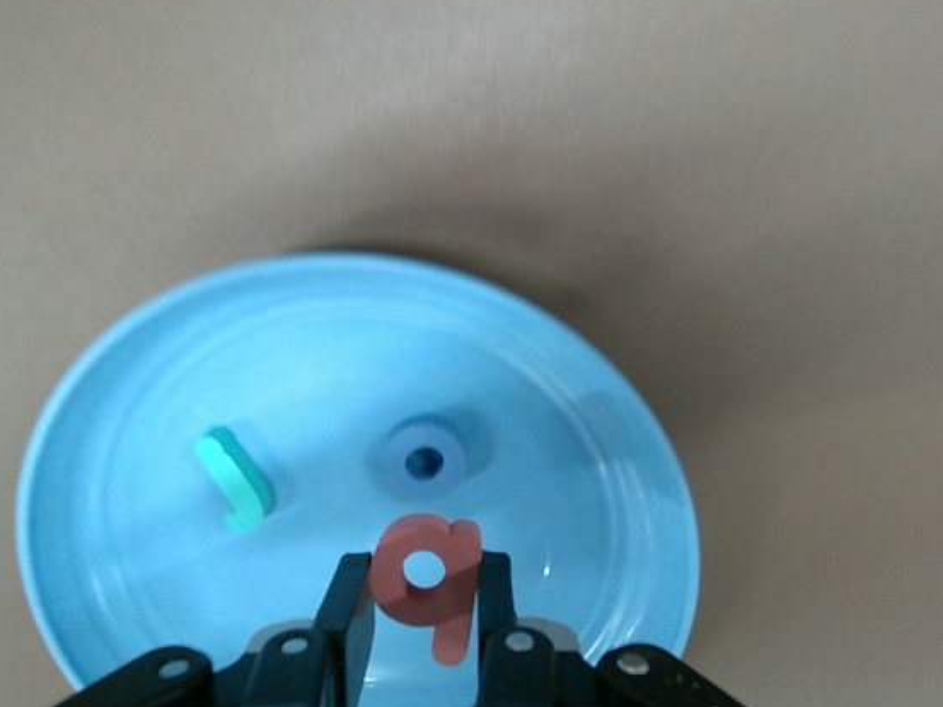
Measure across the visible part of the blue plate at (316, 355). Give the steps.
True size: about 17.7 cm
Opposite edges: (23, 479), (668, 445)
Apparent size = sqrt((668 - 23)^2 + (479 - 445)^2) = 646 px
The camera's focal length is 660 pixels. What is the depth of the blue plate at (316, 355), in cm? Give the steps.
Distance from the camera = focal length * true size / apparent size = 660 * 17.7 / 646 = 18.1 cm
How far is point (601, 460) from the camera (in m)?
0.192
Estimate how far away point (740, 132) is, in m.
0.179
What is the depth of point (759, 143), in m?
0.180
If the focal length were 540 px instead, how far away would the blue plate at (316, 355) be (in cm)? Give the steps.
Distance from the camera = focal length * true size / apparent size = 540 * 17.7 / 646 = 14.8 cm
